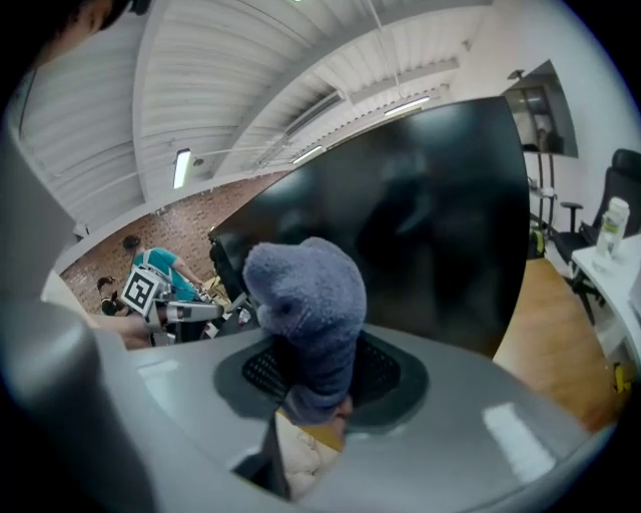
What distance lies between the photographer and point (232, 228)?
35.8 centimetres

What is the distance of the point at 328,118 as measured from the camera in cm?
233.0

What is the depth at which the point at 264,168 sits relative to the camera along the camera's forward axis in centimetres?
393.6

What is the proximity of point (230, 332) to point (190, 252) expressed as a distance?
271.5 cm

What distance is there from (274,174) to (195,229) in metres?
2.736

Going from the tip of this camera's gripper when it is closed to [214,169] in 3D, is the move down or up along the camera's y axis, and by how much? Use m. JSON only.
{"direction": "up", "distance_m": 1.943}

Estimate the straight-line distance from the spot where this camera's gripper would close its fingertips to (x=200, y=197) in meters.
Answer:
4.111

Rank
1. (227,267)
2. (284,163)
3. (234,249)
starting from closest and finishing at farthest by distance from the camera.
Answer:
1. (234,249)
2. (227,267)
3. (284,163)

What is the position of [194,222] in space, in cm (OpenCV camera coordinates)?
(-281.9, -66.1, 275.6)

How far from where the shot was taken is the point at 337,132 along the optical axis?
3815 millimetres

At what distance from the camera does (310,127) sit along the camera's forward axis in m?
2.485

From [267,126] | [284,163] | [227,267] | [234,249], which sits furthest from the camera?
[284,163]

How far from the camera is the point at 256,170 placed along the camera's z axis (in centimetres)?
376.6

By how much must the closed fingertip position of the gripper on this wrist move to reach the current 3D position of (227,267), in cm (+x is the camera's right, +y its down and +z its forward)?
(-80.2, 7.3, 107.7)

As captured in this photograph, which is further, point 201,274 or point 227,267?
point 201,274

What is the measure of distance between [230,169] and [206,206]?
1149 mm

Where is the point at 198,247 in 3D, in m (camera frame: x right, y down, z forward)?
(-2.732, -0.102, 2.827)

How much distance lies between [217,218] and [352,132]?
439.0 centimetres

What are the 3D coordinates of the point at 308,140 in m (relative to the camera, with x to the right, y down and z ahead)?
(-0.367, -3.352, 3.909)

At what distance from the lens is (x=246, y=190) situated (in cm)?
359.3

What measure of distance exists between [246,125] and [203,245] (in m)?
2.608

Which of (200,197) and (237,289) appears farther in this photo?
(200,197)

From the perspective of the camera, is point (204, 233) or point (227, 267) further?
point (204, 233)

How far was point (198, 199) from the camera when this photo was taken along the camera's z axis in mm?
2803

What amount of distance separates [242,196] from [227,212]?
0.593 metres

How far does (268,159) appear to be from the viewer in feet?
11.469
